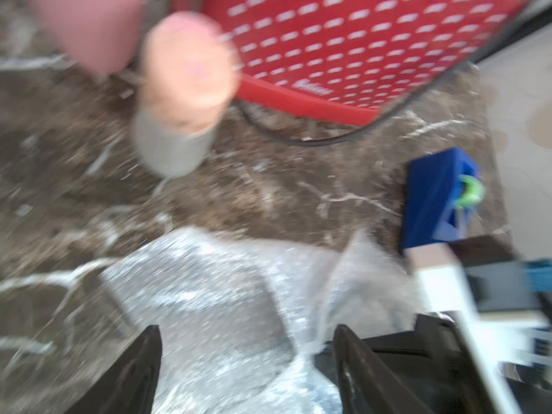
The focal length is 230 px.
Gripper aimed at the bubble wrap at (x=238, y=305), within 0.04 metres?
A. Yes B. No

B

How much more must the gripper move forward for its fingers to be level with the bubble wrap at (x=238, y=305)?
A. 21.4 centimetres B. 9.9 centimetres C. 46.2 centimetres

B

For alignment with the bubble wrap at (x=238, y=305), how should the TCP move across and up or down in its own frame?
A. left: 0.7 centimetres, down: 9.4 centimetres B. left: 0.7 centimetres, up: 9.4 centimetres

A

